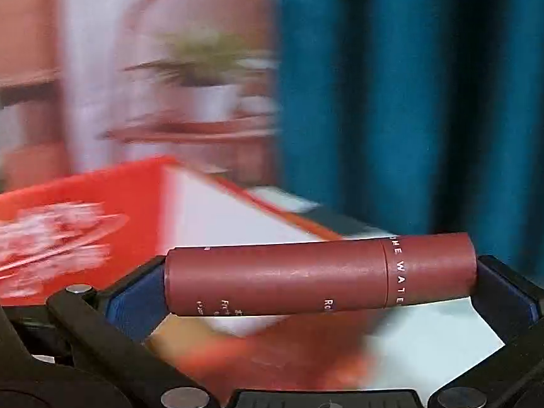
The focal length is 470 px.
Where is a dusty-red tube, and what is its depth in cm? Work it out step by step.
Location: (320, 276)
Edges: (318, 242), (322, 312)
Apparent span = √((322 − 318)² + (312 − 242)²) = 70 px
Actual span ≈ 1.9 cm
Distance from the camera = focal length × actual span / apparent span = 470 × 1.9 / 70 = 12.8 cm
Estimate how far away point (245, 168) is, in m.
1.164
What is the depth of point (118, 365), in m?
0.063
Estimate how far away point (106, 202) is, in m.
0.353
